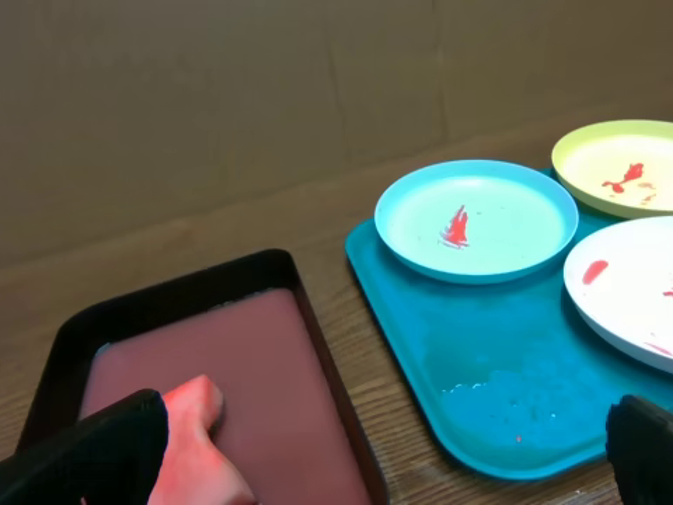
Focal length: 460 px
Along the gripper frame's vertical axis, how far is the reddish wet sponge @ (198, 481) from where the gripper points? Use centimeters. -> 14.1 down
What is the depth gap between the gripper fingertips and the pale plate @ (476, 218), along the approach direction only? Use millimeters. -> 343
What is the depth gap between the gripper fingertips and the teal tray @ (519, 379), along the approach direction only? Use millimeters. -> 160
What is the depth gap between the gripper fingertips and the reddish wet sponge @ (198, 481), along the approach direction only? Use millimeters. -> 90
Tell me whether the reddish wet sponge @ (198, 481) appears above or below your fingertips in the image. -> below
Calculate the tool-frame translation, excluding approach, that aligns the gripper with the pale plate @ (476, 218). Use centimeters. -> 8.4 right; 9.2 down
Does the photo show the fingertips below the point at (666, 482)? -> no
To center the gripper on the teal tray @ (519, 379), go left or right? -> right
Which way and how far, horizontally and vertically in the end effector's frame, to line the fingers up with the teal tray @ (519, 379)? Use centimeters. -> 8.6 right; 13.2 down
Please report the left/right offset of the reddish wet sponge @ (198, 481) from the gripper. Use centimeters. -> 10.0 left
